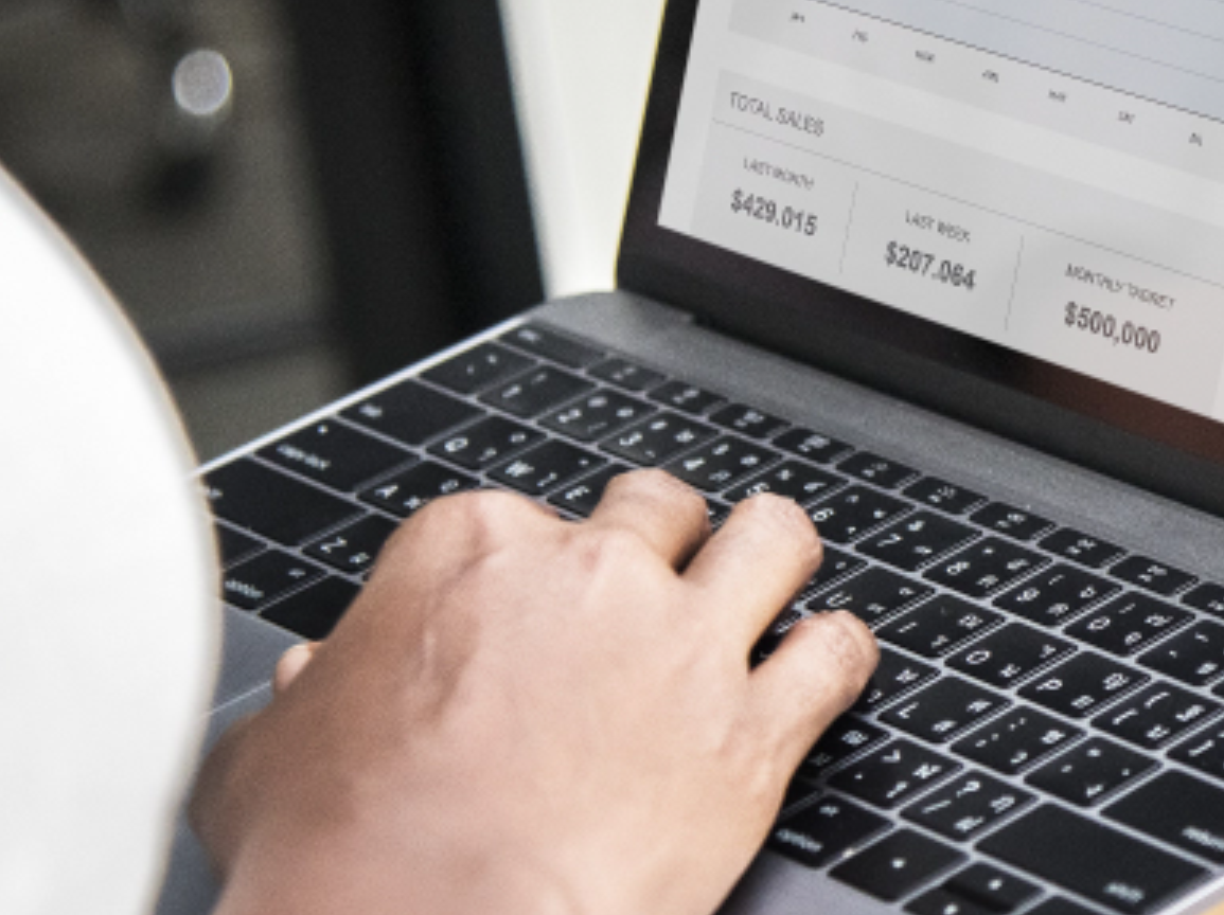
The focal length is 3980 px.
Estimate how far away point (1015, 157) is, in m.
0.81
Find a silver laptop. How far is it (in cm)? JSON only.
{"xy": [1133, 176], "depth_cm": 80.1}
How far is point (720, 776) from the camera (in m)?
0.69
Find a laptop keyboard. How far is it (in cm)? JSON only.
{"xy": [974, 611], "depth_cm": 77.6}
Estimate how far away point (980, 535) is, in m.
0.80
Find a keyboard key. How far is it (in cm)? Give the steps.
Location: (1092, 859)
Edges: (996, 830), (1193, 884)
Apparent span = sqrt((1193 - 996)^2 + (884 - 830)^2) = 204 px
Actual span: about 3.6 cm
Depth = focal length * actual span / apparent span = 3980 * 3.6 / 204 = 70.2 cm
